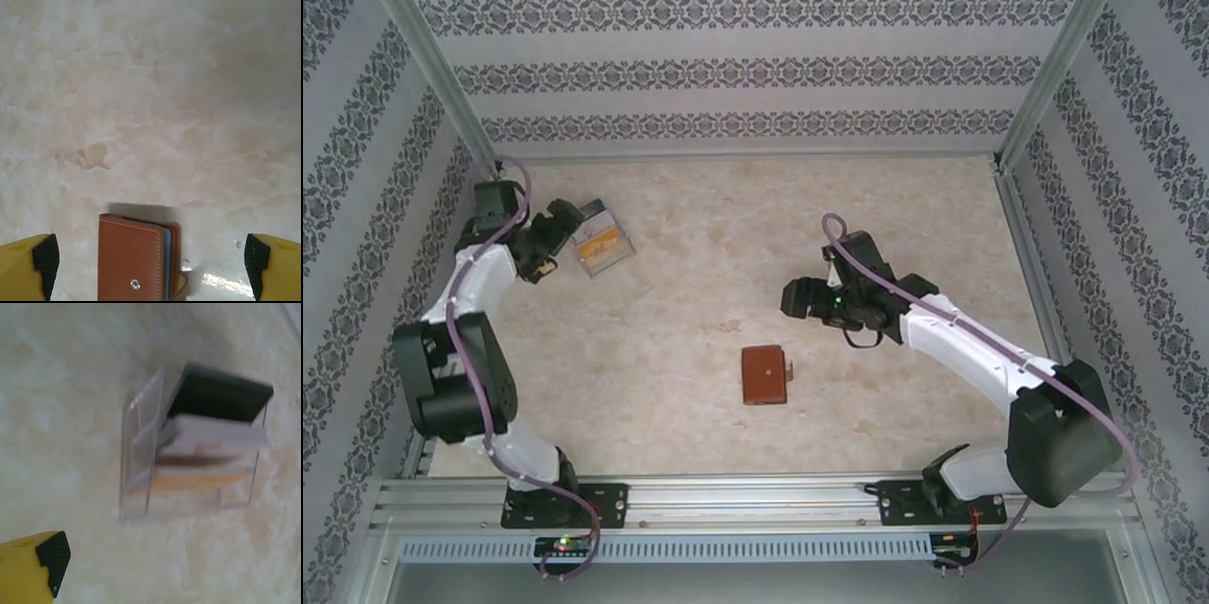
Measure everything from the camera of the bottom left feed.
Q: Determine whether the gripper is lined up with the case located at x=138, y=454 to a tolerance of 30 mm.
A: no
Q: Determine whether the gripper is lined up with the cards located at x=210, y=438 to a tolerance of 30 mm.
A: yes
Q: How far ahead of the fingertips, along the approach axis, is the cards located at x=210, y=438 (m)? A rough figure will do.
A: 0.09 m
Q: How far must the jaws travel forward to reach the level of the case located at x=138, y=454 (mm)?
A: 118 mm
